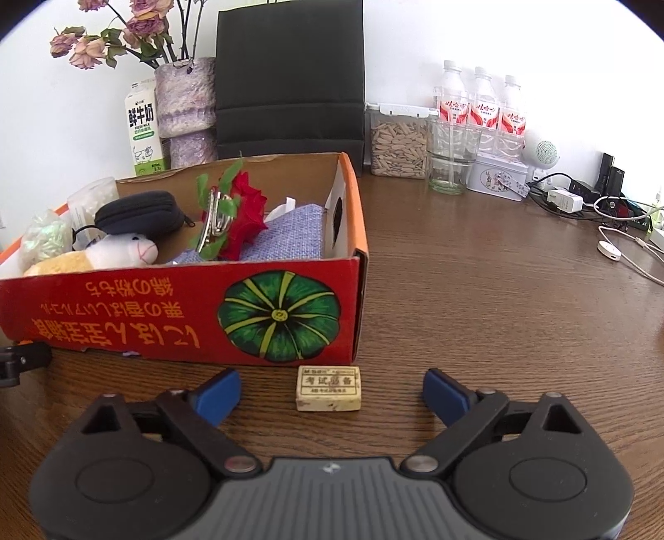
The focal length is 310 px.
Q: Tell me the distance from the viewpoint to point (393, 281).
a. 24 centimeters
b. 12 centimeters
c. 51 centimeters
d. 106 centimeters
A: a.
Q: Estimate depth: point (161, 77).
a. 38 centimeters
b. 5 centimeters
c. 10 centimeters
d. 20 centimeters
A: a.
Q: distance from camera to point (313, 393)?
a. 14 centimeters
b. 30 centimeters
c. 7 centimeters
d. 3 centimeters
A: a.
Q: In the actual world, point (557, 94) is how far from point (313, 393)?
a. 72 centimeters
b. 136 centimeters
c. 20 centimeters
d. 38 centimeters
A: a.
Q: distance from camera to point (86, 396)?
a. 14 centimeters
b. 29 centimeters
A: a.
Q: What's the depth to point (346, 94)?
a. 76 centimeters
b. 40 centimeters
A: b.
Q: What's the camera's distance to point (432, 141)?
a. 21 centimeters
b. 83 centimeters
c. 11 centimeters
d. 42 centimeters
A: d.
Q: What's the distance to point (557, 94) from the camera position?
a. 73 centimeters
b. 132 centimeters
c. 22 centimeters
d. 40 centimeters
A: d.
